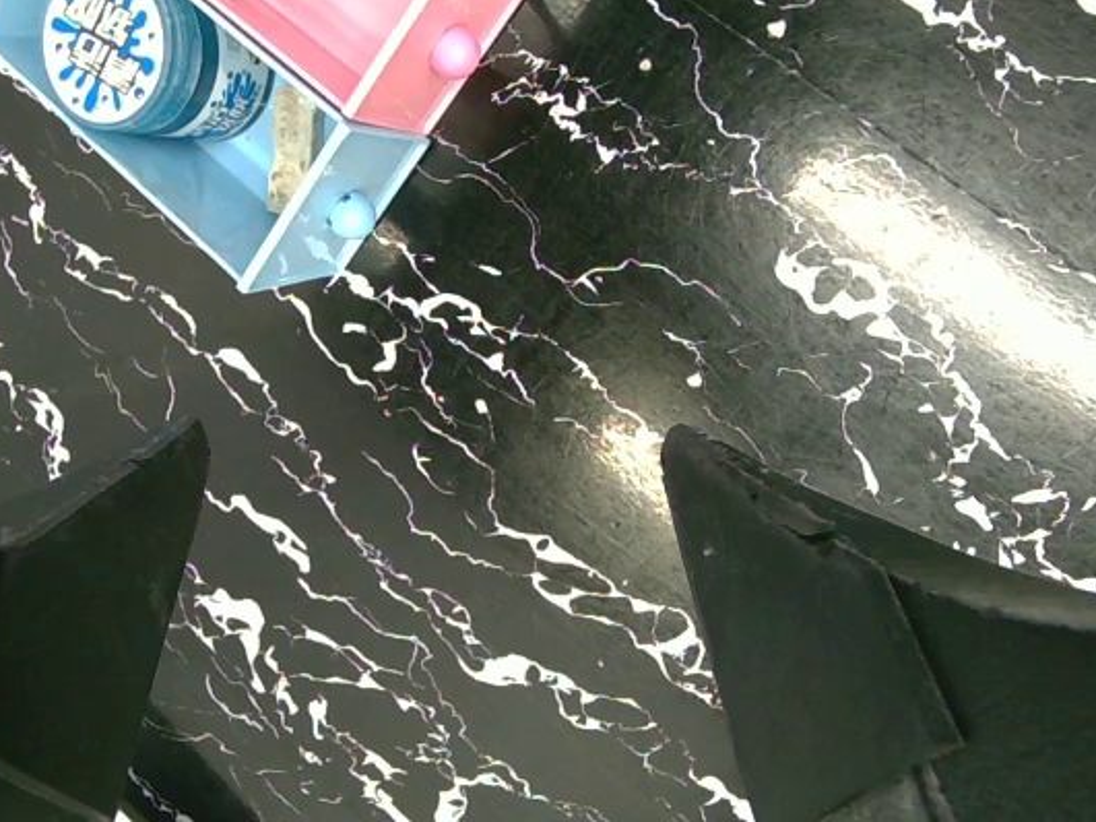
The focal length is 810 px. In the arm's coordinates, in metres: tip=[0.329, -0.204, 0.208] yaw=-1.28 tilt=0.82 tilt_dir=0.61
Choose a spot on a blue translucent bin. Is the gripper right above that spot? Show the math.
Blue translucent bin: at (209, 182)
Where the gripper would land: (586, 339)
Gap right in the image: about -0.161 m
Gap up in the image: about 0.064 m
Image right, in the arm's axes = (cos(yaw), sin(yaw)) = (cos(-1.28), sin(-1.28)) = (0.287, -0.958)
Image up, in the arm's axes = (-sin(yaw), cos(yaw)) = (0.958, 0.287)
Move = gap right * image right + gap up * image up = -0.161 * (0.287, -0.958) + 0.064 * (0.958, 0.287) = (0.015, 0.173) m
Target = tip + move = (0.329, -0.204) + (0.015, 0.173) = (0.344, -0.031) m
Distance to move = sqrt(0.015^2 + 0.173^2) = 0.174 m
Lined up (within 0.02 m)? 0.174 >= 0.02, so no
